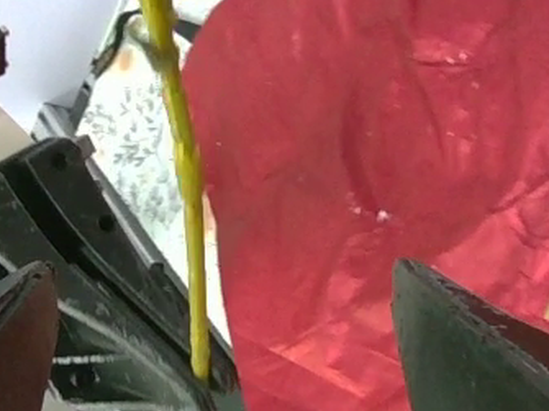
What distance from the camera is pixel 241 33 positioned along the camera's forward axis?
1.771ft

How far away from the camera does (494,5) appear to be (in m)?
0.400

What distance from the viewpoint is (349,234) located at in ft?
1.482

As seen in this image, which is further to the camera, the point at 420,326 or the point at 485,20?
the point at 485,20

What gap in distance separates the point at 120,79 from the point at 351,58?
0.326 meters

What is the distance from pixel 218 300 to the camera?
0.545m

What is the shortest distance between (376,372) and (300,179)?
14.0cm

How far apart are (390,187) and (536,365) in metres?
0.351

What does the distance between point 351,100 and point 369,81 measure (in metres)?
0.018

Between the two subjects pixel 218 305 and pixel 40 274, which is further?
pixel 218 305

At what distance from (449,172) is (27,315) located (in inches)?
12.73

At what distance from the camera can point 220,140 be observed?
0.565 m

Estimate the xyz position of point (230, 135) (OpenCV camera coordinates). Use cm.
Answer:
(-3.6, -5.6, 55.6)

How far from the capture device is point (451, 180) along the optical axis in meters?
0.407

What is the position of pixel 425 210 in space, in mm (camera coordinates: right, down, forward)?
(86, 3, 417)

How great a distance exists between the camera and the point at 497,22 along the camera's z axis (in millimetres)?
397

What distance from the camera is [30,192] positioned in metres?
0.282

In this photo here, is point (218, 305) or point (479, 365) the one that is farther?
point (218, 305)

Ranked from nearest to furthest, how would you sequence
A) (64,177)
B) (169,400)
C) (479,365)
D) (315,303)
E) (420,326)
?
(479,365), (420,326), (169,400), (64,177), (315,303)

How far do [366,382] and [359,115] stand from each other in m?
0.167

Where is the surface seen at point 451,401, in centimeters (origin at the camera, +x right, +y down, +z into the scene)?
(2.7, 3.0, 11.0)

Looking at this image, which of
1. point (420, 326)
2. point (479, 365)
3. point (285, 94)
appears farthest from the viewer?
point (285, 94)

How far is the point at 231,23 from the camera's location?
0.545 meters
